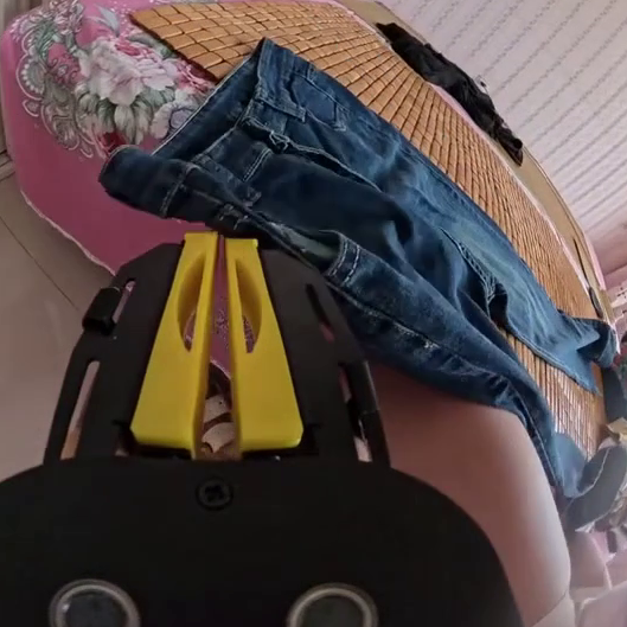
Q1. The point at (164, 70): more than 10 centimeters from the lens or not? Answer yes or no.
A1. Yes.

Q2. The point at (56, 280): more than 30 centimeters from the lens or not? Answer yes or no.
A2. Yes.

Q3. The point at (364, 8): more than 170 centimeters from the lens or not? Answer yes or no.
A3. No.

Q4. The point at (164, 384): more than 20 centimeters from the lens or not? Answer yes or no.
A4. No.

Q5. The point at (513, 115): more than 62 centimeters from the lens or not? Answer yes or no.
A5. Yes.

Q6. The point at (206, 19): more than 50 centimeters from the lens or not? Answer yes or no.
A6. No.

